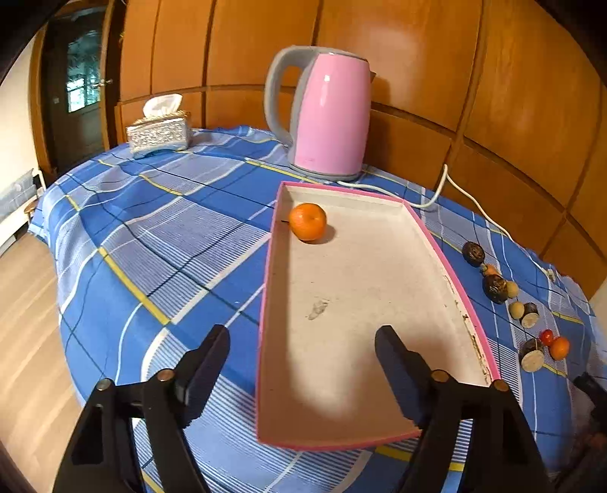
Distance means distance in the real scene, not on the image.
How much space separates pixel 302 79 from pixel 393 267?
331mm

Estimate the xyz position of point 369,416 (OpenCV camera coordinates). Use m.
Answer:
(0.047, 0.106, 0.131)

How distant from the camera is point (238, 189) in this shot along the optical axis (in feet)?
1.135

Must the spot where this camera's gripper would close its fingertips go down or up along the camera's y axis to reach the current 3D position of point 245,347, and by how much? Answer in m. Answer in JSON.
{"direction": "down", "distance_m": 0.027}

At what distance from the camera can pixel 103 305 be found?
0.560 feet

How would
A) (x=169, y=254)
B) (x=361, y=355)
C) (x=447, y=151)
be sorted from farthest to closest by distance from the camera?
(x=447, y=151)
(x=169, y=254)
(x=361, y=355)

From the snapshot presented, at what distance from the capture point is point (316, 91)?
0.300m

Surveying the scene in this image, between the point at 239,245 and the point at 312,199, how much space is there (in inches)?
5.21

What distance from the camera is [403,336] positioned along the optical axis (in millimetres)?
183

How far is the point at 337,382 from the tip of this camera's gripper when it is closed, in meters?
0.059

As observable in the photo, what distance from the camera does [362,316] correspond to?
0.638 feet

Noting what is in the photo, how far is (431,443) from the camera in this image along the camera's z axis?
41 mm

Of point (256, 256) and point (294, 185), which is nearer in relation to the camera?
point (256, 256)

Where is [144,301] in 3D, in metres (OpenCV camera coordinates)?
(-0.141, 0.034, 0.174)

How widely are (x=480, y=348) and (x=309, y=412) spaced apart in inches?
6.19

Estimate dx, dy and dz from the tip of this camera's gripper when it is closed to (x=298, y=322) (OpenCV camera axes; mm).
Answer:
(-2, 12, 53)

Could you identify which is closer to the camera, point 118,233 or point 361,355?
point 361,355

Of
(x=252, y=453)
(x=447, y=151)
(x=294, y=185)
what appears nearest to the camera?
(x=252, y=453)

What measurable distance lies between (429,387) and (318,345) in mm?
112

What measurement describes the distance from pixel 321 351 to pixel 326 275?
0.082 m

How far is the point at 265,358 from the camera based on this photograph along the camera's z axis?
0.511 feet

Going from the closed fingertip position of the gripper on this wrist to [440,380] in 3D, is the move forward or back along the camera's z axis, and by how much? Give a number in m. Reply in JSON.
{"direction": "back", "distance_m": 0.064}

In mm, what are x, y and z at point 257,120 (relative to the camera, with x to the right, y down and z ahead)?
(-132, -433, 600)

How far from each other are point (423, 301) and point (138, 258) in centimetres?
30.5

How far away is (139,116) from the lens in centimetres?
77.0

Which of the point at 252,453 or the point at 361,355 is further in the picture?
the point at 361,355

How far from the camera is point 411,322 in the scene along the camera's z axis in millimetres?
194
